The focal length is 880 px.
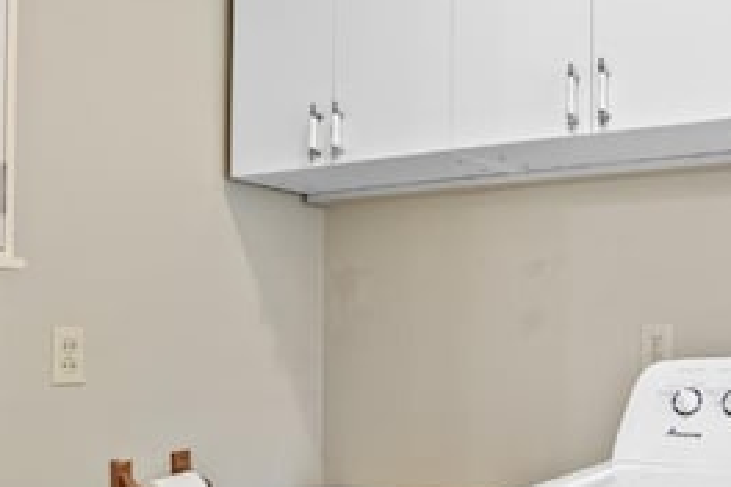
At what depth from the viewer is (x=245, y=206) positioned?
2.39m

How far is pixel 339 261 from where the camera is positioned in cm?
255

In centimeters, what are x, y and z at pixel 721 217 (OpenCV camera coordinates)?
(80, -6, 187)

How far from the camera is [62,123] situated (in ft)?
6.60

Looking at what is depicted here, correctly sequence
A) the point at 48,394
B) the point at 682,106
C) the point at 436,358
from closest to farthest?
1. the point at 682,106
2. the point at 48,394
3. the point at 436,358

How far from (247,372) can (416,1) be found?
1.02 meters

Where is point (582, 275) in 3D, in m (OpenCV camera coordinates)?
(0.53, 0.08, 2.07)

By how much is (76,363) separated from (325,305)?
75cm

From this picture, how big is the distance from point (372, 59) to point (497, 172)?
15.4 inches

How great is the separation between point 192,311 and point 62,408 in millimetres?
383

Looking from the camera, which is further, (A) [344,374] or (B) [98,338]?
(A) [344,374]

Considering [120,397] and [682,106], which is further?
[120,397]

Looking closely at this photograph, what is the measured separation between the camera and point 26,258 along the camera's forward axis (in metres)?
1.94

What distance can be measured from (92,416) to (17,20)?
82 cm

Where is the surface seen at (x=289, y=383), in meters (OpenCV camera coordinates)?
(-0.19, 0.39, 2.45)

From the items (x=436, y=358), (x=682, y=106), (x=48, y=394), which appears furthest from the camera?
(x=436, y=358)

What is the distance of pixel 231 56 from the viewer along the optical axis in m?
2.35

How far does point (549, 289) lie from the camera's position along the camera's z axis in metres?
2.12

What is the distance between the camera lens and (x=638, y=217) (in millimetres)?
1992

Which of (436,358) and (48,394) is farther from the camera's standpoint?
(436,358)

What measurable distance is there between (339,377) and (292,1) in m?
1.00

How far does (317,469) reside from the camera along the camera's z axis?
2.51 m

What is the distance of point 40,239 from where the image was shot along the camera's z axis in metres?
1.96
